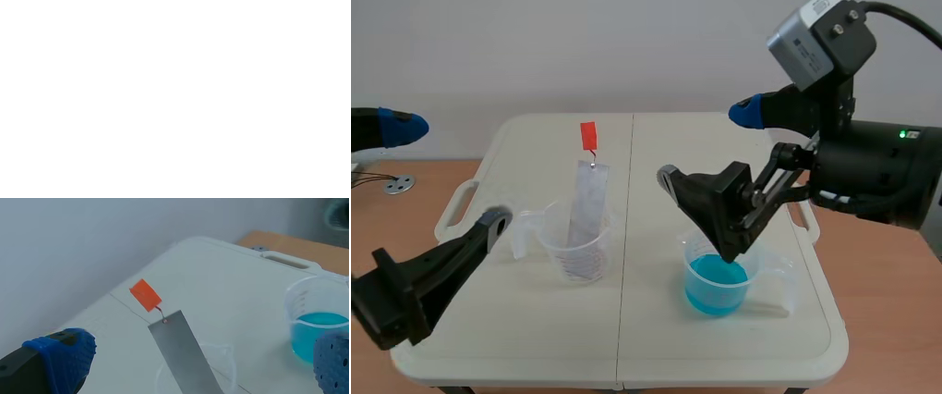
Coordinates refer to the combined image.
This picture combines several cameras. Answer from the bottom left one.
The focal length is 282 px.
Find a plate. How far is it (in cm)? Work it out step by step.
Pixel: (187, 366)
Endpoints: (170, 370), (202, 353)
Apparent span = sqrt((202 - 170)^2 + (370 - 353)^2) = 36 px
True span ≈ 4.4 cm
Distance from the camera = focal length * true span / apparent span = 282 * 4.4 / 36 = 34.5 cm
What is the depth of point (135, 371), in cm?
46.2
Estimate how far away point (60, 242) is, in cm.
64.3
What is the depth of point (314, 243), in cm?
91.4
